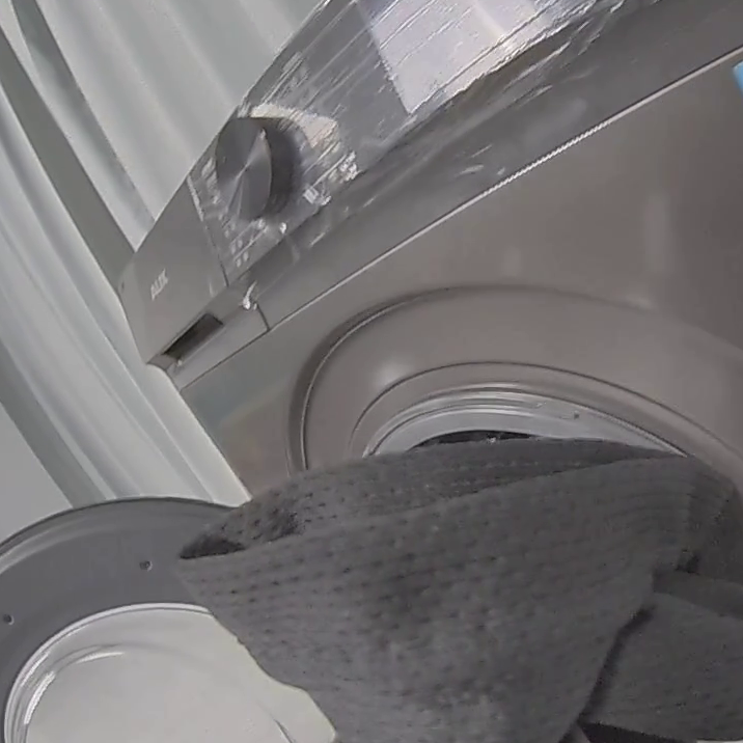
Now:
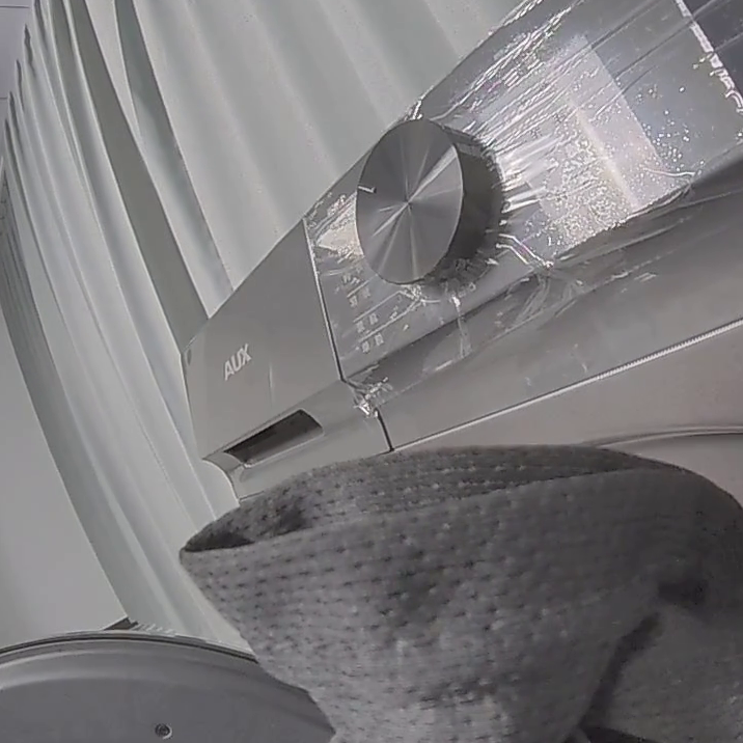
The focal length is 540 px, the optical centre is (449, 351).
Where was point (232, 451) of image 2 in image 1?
[167, 353]
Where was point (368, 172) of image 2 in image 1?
[219, 150]
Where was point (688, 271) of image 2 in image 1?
[402, 197]
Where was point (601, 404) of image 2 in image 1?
[376, 281]
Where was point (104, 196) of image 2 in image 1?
[14, 146]
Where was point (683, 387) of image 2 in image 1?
[415, 266]
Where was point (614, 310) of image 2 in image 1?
[370, 223]
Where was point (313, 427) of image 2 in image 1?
[218, 323]
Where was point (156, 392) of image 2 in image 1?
[95, 326]
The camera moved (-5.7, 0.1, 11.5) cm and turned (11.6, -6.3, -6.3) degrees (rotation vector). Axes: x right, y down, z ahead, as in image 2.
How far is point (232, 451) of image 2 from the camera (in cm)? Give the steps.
Same point in image 1: (167, 353)
Lens distortion: too large to triangulate
Estimated depth ~ 36.1 cm
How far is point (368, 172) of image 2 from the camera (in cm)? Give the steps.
Same point in image 1: (219, 150)
Lens distortion: too large to triangulate
Estimated depth ~ 20.3 cm
